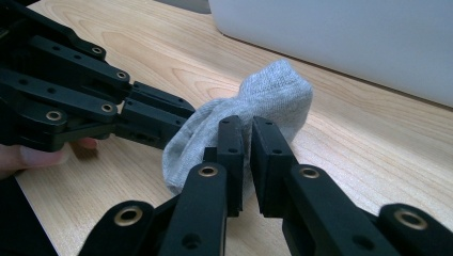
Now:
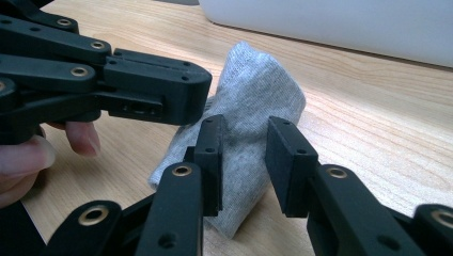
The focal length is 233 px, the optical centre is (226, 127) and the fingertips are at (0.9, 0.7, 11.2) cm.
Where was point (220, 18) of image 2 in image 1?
[231, 31]
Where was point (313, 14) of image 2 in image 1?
[322, 40]
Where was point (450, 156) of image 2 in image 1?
[436, 188]
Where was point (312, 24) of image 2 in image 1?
[320, 49]
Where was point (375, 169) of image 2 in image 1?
[369, 194]
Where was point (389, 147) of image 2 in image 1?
[382, 175]
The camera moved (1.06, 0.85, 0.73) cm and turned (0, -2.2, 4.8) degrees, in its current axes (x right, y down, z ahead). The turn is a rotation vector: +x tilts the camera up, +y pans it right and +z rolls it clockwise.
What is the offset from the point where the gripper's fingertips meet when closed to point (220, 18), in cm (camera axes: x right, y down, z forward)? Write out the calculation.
Same point in image 1: (231, 31)
Lens distortion: small
Without the rotation = (231, 31) rotated by (0, 2.2, -4.8) degrees = (232, 30)
Disparity in x = 232 - 220 = 12 px
Pixels from centre = 232 - 226 = 6 px
Depth = (focal length * move right - pixels from centre * move ahead) / disparity = (233 * 1.06 - 6 * 0.73) / 12 = (246.98 - 4.38) / 12 = 242.6 / 12 = 20.2 cm
Right of the camera = (x - centre x) * depth / focal length = (220 - 226) * 20.2 / 233 = -0.5 cm
Down from the camera = (y - centre y) * depth / focal length = (18 - 127) * 20.2 / 233 = -9.4 cm
Offset = (right, down, depth) - fingertips = (-0.5, -9.4, 20.2) - (0.9, 0.7, 11.2) = (-1.4, -10.1, 9.0) cm
Between the fingers? no
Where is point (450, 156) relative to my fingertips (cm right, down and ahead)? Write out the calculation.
Same point in image 1: (436, 188)
Lens distortion: small
Without the rotation = (436, 188) rotated by (0, 2.2, -4.8) degrees = (457, 171)
Disparity in y = 171 - 156 = 15 px
Pixels from centre = 171 - 127 = 44 px
Depth = (focal length * move down - pixels from centre * move ahead) / disparity = (233 * 0.85 - 44 * 0.73) / 15 = (198.05 - 32.12) / 15 = 165.93 / 15 = 11.1 cm
Right of the camera = (x - centre x) * depth / focal length = (450 - 226) * 11.1 / 233 = 10.7 cm
Down from the camera = (y - centre y) * depth / focal length = (156 - 127) * 11.1 / 233 = 1.4 cm
Offset = (right, down, depth) - fingertips = (10.7, 1.4, 11.1) - (0.9, 0.7, 11.2) = (9.8, 0.7, -0.1) cm
Between the fingers? no
